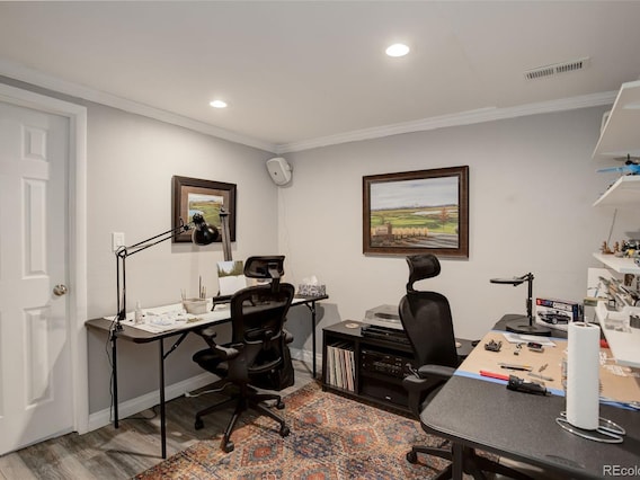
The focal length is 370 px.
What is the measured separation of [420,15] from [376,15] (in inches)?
7.9

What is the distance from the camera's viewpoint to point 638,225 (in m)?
2.46

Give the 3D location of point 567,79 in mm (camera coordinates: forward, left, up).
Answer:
(2336, -1556, 1011)

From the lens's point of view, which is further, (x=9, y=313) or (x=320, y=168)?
(x=320, y=168)

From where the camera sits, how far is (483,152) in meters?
3.01

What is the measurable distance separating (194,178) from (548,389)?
2908 mm

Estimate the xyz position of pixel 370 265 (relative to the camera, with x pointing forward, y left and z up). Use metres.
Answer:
(3.57, -0.48, -0.25)

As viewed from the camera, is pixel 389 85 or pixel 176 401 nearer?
pixel 389 85

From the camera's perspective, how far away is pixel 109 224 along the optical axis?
267cm

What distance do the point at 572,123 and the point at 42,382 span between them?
408 centimetres

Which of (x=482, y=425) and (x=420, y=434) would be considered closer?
(x=482, y=425)

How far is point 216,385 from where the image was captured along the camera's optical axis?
3.34m

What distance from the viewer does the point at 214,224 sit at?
3.38 meters

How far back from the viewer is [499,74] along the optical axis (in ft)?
7.54

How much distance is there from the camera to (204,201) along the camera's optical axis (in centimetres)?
330

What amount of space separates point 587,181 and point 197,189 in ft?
9.99

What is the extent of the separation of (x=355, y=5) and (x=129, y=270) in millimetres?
2355

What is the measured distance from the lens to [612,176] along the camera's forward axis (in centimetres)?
252

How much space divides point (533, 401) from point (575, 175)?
6.50ft

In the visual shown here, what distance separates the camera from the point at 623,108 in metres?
1.38

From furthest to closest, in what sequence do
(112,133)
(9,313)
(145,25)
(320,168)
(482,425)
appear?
1. (320,168)
2. (112,133)
3. (9,313)
4. (145,25)
5. (482,425)

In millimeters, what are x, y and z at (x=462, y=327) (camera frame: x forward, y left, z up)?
(3103, -1195, -733)

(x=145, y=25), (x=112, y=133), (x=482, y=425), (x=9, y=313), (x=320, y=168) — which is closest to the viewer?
(x=482, y=425)
